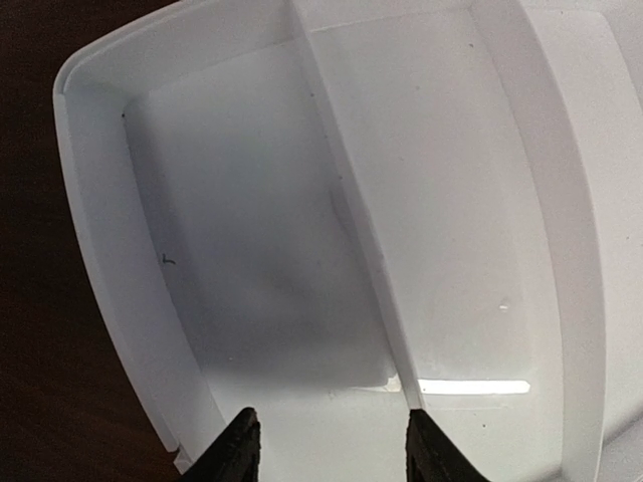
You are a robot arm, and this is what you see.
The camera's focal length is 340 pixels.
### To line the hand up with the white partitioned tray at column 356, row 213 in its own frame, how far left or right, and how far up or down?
0.8 centimeters right / 4.9 centimeters up

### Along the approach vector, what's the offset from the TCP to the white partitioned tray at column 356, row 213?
5.4 centimeters

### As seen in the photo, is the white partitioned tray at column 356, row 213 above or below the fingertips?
above

